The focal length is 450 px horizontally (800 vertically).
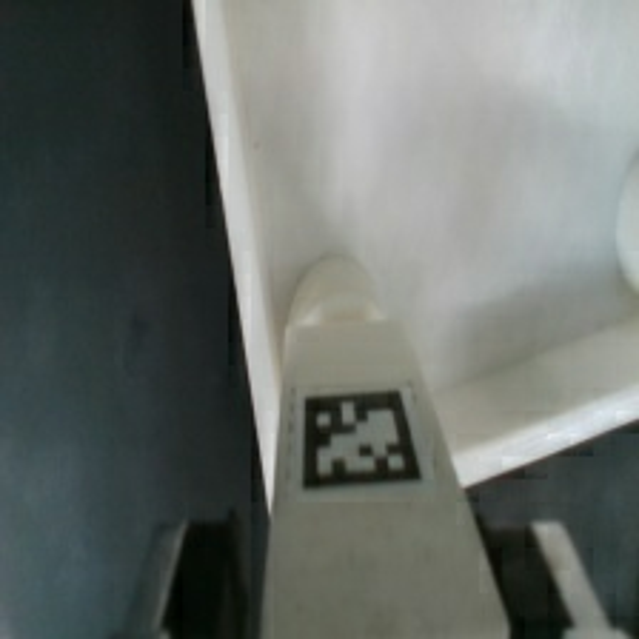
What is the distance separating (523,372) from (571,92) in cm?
5.3

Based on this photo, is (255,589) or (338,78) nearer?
(338,78)

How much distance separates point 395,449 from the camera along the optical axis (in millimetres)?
79

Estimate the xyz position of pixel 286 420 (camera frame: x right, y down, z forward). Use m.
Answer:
(-0.007, 0.012, 0.090)

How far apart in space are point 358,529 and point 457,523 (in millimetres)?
14

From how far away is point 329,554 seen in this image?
2.39 inches

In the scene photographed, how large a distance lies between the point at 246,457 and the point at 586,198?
126 millimetres

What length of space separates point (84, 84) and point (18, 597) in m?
0.105

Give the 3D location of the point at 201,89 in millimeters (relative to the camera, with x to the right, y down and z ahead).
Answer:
(-37, -38, 135)

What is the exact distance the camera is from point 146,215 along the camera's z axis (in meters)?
0.140

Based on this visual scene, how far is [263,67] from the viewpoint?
134 mm

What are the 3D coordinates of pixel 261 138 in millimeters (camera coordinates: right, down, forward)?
(-19, -30, 137)

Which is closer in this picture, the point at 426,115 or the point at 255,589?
the point at 426,115

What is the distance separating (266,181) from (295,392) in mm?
55

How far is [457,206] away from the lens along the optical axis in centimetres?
14.8

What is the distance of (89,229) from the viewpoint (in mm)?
139

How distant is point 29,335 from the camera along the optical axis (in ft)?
0.470

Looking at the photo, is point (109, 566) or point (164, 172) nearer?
point (164, 172)

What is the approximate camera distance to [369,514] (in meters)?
0.065

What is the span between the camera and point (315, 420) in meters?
0.089

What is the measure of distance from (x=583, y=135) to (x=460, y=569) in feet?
0.404
